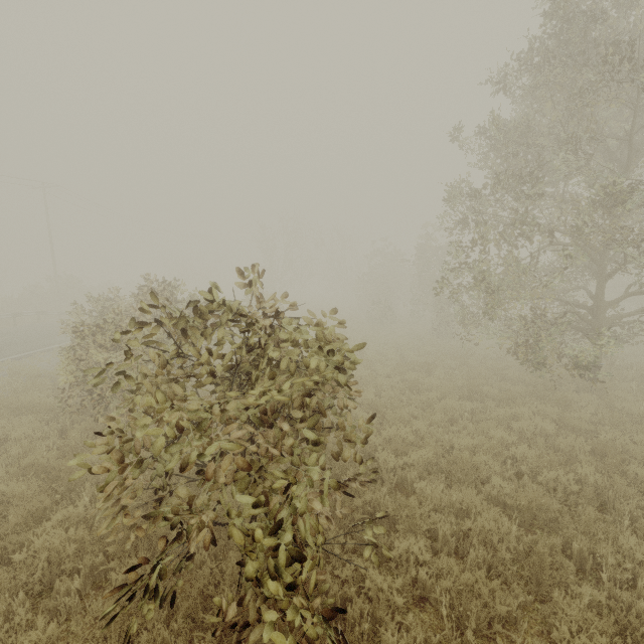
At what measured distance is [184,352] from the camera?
12.9ft

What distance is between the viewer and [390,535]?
15.8 ft

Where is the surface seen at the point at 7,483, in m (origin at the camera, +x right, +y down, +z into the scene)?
(-5.33, 2.74, 5.46)

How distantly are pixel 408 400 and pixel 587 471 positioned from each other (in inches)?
171

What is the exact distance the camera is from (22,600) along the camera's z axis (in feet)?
11.8

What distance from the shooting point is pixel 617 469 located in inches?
228

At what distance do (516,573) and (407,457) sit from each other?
262 cm

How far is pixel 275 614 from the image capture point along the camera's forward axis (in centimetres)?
231

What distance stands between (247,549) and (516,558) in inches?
165

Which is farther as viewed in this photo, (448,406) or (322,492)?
(448,406)

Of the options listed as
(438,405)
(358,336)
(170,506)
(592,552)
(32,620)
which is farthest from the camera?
(358,336)

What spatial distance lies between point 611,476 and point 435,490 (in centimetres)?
353

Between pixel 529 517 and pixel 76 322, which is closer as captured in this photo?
pixel 529 517

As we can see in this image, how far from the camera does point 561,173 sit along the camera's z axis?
30.4ft

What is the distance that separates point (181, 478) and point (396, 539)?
3663 mm

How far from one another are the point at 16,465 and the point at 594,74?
1323 centimetres

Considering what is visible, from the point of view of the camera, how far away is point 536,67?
793 cm

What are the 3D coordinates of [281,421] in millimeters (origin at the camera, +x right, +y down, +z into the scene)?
(-402, 977, 3174)

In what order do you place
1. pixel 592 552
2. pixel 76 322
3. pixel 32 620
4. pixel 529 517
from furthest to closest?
pixel 76 322 > pixel 529 517 > pixel 592 552 > pixel 32 620

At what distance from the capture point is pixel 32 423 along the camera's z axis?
25.2 ft

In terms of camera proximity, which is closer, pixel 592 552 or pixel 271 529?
pixel 271 529
